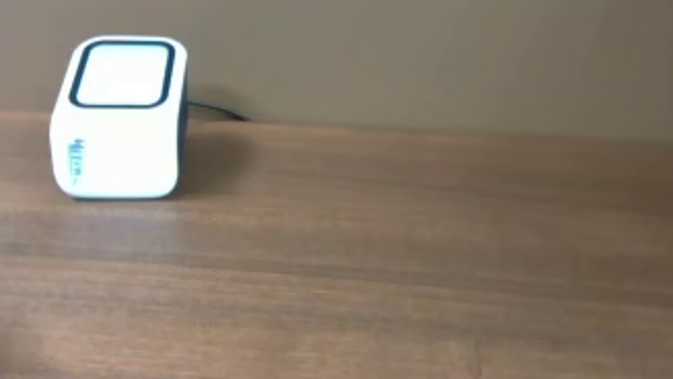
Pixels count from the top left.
Looking through the camera, the spot at pixel (295, 363) is about 35.2 cm away.
Relative to the camera, the spot at pixel (309, 316) sits at a depth of 38.7 cm.
The spot at pixel (538, 367) has a depth from the camera of 35.6 cm.
Comparing the spot at pixel (124, 147) with the spot at pixel (157, 7), the nearer to the camera is the spot at pixel (124, 147).
Given the spot at pixel (443, 147) and the spot at pixel (554, 322), the farther one from the lens is the spot at pixel (443, 147).
Measured in 3D, the distance from the spot at pixel (538, 367) to the spot at pixel (295, 363) is 12.9 cm.
